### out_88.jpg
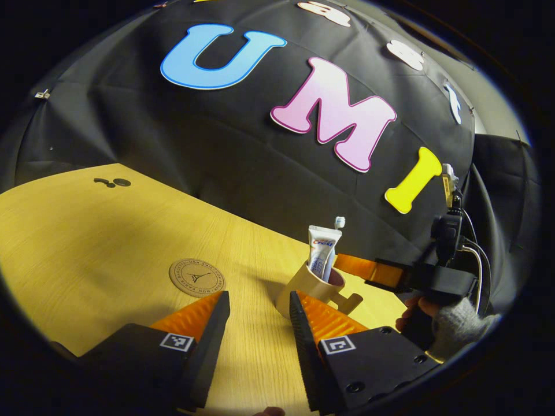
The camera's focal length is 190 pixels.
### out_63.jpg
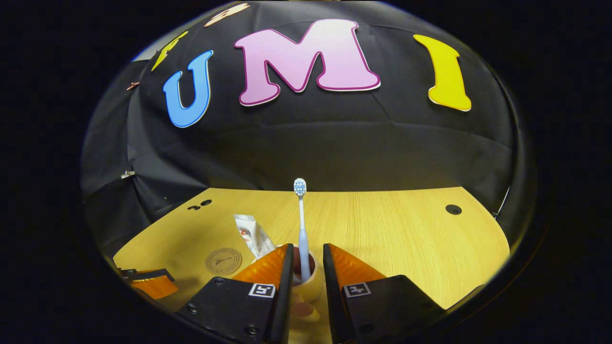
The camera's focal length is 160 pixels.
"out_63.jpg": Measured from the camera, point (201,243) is 293 millimeters away.
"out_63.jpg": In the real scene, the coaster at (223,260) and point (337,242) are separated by 242 millimeters, point to point.
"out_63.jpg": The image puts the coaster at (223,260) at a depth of 243 millimeters.
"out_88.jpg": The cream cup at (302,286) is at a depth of 243 millimeters.
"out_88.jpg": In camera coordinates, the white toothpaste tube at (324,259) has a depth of 259 millimeters.
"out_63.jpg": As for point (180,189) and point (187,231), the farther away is point (180,189).
